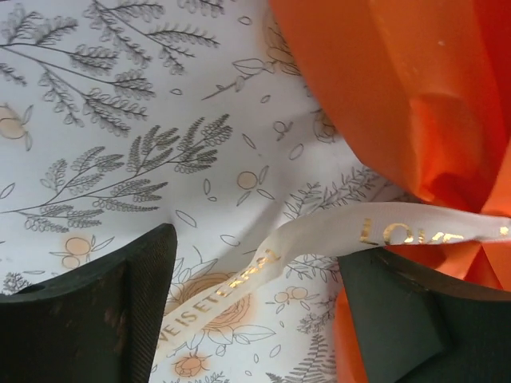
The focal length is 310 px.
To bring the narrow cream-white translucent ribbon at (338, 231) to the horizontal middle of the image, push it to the left.
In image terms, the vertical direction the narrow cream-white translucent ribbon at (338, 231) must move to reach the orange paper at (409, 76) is up.
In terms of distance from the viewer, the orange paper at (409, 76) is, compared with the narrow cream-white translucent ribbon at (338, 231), closer.
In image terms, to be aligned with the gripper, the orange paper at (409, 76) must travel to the left.
